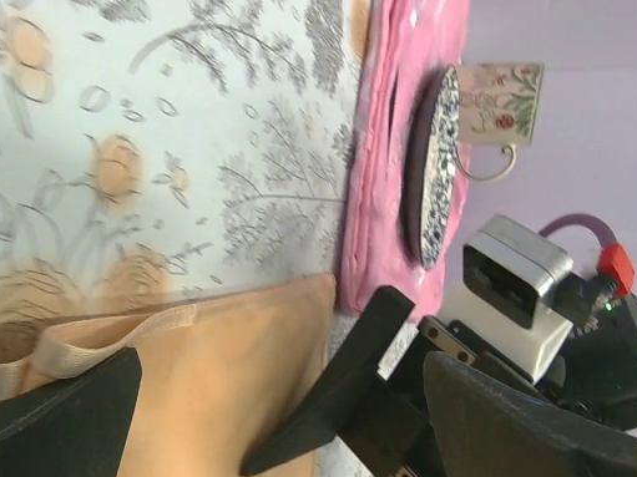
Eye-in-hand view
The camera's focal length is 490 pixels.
left/right distance from the fingertips to the cloth at (x=395, y=36)
Roughly is fine. Tell me briefly. Answer: Roughly 76 millimetres to the right.
If we only count the gripper's forward direction, how far is the cloth at (x=395, y=36) from the fingertips? Roughly is fine. Tell me briefly. Answer: 271 millimetres more.
